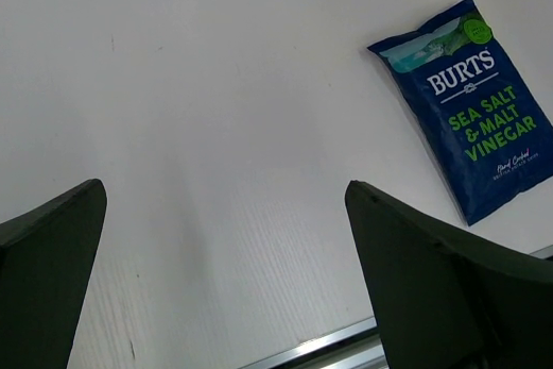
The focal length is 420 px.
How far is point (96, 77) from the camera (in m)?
0.393
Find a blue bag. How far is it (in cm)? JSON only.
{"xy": [495, 144], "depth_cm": 38.6}
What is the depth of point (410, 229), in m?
0.099
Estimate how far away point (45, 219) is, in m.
0.102
